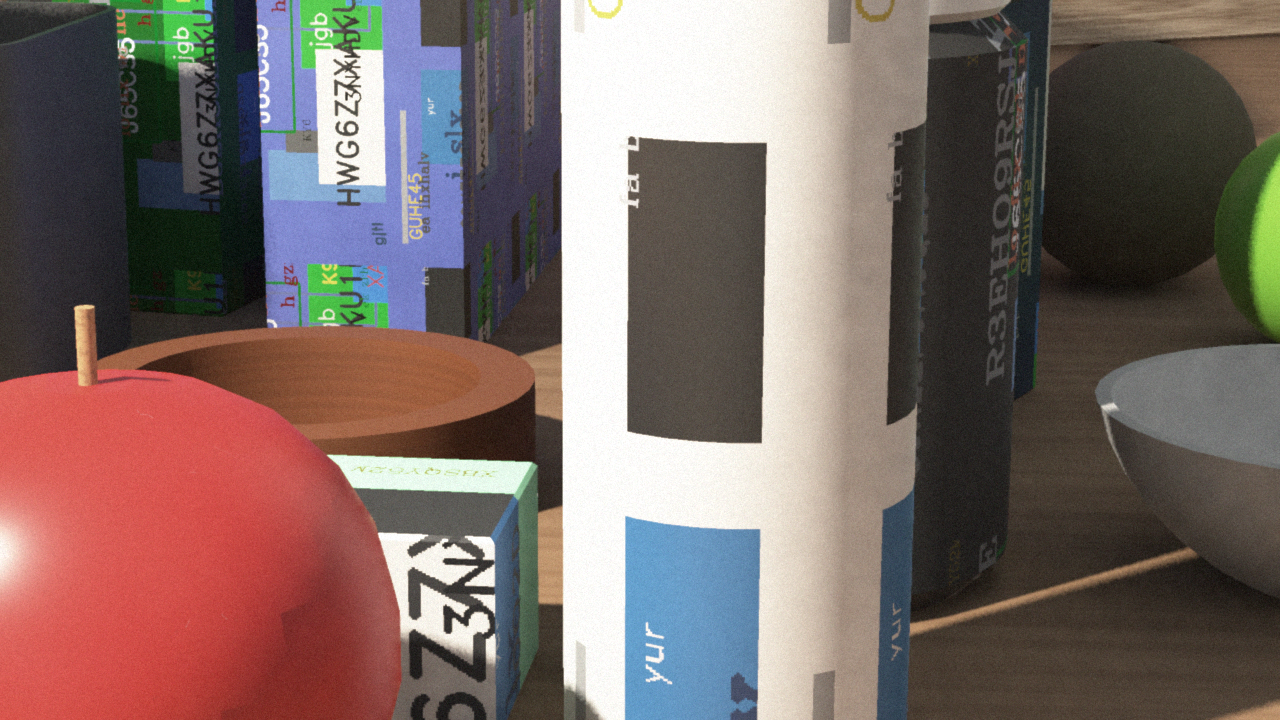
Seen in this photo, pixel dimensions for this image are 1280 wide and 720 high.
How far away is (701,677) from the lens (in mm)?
351

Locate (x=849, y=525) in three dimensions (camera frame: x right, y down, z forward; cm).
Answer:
(3.0, 2.4, 35.0)

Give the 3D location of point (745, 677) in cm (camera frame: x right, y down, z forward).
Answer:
(1.5, 4.6, 35.1)

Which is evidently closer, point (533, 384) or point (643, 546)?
point (643, 546)

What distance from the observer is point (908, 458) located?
0.360m

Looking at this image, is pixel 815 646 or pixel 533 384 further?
pixel 533 384

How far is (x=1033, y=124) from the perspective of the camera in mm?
587

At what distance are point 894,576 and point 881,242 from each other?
0.051 m

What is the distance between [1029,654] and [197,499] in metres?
0.183

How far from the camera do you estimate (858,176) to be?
1.109ft

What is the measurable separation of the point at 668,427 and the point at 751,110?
1.83 inches

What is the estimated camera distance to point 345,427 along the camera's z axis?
19.06 inches

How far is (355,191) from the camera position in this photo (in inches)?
24.37

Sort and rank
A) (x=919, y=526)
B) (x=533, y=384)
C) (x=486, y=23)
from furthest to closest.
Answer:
1. (x=486, y=23)
2. (x=533, y=384)
3. (x=919, y=526)

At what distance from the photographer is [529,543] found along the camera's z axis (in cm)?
41.6

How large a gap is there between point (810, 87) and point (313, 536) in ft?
0.297

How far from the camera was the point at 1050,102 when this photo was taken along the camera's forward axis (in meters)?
0.712

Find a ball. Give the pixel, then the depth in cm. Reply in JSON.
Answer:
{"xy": [1138, 161], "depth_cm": 69.3}
